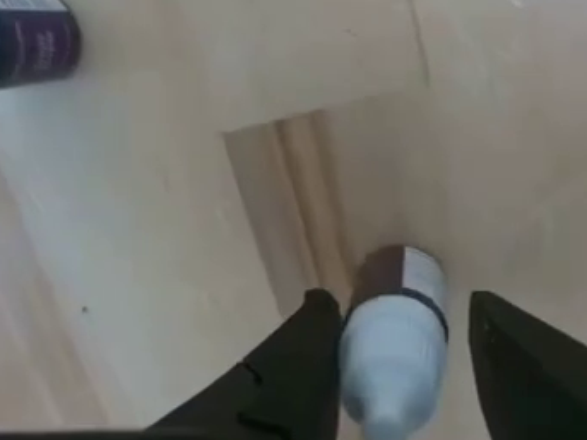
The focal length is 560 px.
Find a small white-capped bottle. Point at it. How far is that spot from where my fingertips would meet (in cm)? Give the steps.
Where the fingertips would meet: at (406, 309), depth ≈ 10.9 cm
Small white-capped bottle: at (394, 331), depth ≈ 8.4 cm
Forward = object depth − fingertip depth = 8.4 − 10.9 = -2.5 cm
Right of the fingertips ≈ -0.4 cm
Down from the fingertips ≈ -0.1 cm
Straight-line distance = √(forward² + right² + down²) = √((-2.5)² + (-0.4)² + (-0.1)²) = 2.5 cm
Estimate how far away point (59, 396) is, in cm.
14.4
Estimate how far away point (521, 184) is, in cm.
11.0
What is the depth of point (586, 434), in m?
0.06
